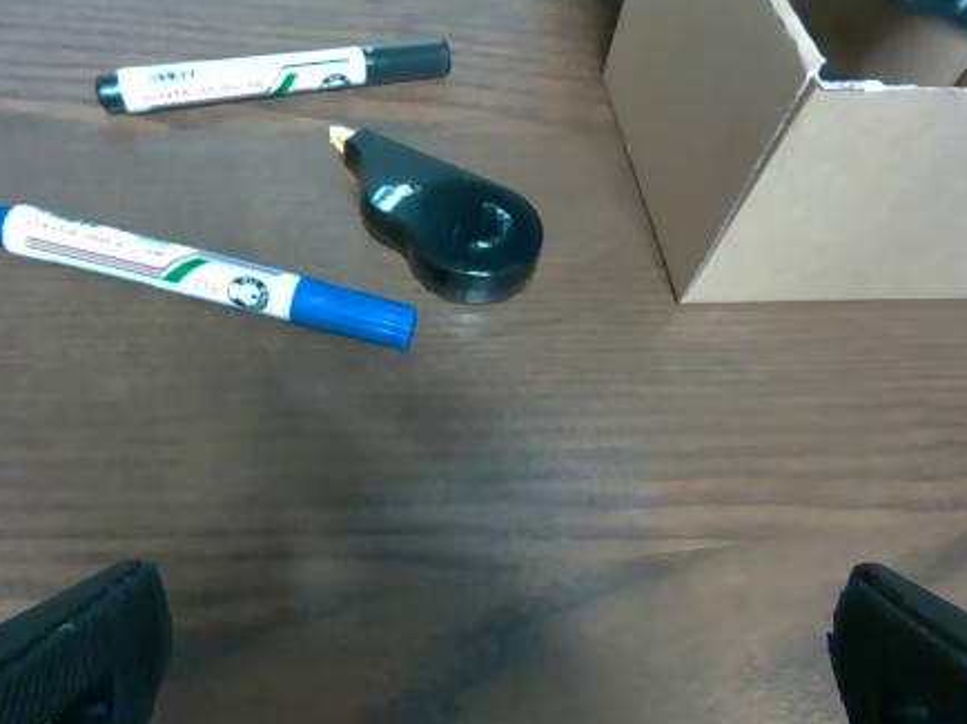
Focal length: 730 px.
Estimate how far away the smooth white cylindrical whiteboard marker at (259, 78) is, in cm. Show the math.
Actual span ≈ 13.9 cm
Edges: (96, 93), (449, 61)
Span in the image = √((449 - 96)² + (93 - 61)²) = 354 px
Depth = focal length × actual span / span in the image = 730 × 13.9 / 354 = 28.7 cm
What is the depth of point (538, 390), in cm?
23.8
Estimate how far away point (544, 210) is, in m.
0.283
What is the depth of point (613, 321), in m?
0.258
